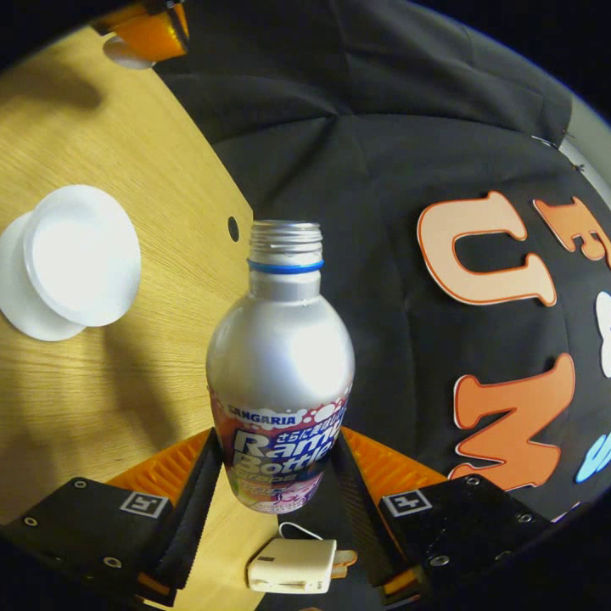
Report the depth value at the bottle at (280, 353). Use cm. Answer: 9.1
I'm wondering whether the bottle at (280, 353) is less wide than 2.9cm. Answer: no
